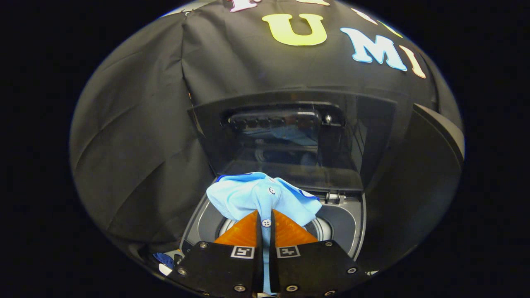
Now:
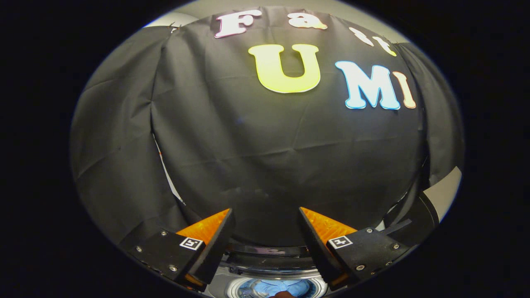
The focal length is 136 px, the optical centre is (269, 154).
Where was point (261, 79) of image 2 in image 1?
[275, 36]
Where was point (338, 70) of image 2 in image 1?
[343, 33]
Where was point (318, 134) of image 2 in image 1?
[328, 77]
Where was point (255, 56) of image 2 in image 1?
[268, 21]
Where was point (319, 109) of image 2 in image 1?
[327, 58]
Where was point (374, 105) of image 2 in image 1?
[380, 62]
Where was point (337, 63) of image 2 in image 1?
[342, 29]
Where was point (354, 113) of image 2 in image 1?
[361, 65]
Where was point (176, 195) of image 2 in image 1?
[201, 130]
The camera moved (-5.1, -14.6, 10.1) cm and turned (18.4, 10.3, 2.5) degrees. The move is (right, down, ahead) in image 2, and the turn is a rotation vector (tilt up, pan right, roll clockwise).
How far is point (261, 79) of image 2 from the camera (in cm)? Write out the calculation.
Match in image 1: (275, 36)
Lens distortion: too large to triangulate
Estimated depth ≈ 48.1 cm
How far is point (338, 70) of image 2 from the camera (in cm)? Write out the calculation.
Match in image 1: (343, 33)
Lens distortion: too large to triangulate
Estimated depth ≈ 45.6 cm
